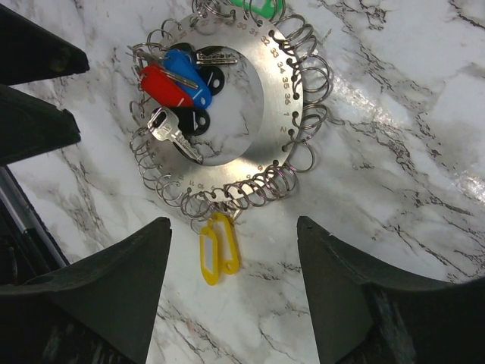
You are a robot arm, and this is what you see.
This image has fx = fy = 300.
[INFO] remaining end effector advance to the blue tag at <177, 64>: 5.0 inches
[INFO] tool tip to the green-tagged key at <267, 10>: 5.8 inches
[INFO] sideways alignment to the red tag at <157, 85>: left: 2.3 inches
